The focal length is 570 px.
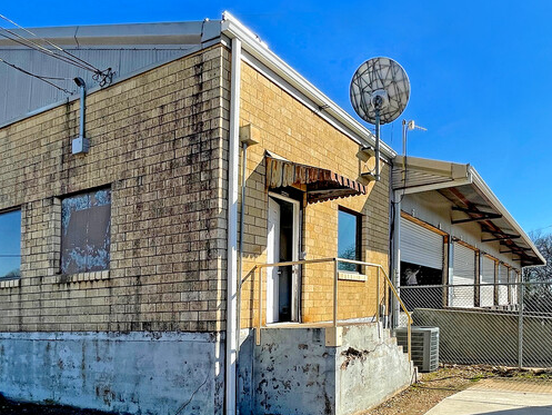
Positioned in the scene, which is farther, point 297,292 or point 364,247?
point 364,247

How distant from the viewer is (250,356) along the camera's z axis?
733cm

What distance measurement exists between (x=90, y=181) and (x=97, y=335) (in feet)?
7.55

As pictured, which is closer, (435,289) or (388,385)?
(388,385)

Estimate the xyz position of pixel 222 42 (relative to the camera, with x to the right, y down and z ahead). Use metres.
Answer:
(-0.68, -2.11, 7.42)

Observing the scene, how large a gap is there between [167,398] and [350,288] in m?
4.27

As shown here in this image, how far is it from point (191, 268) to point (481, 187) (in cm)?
787

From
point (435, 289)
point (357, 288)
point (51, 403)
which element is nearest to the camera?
point (51, 403)

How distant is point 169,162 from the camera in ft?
25.2

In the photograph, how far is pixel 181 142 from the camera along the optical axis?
24.9 ft

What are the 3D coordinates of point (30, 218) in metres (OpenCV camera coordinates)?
(-4.06, 0.19, 9.43)

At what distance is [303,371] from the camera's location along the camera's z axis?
276 inches

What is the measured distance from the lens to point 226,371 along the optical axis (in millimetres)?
6912

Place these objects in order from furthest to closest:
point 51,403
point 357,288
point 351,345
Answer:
point 357,288 > point 51,403 > point 351,345

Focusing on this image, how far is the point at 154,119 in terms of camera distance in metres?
7.96

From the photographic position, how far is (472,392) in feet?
26.7

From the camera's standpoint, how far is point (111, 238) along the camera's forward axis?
8260 mm

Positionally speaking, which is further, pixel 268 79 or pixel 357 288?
pixel 357 288

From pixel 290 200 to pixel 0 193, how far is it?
17.3 feet

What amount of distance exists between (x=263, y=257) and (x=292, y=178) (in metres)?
1.17

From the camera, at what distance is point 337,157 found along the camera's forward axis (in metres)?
10.2

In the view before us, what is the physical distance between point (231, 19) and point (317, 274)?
13.4 ft

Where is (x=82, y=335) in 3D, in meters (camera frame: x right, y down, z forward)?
(-2.85, 1.89, 8.30)
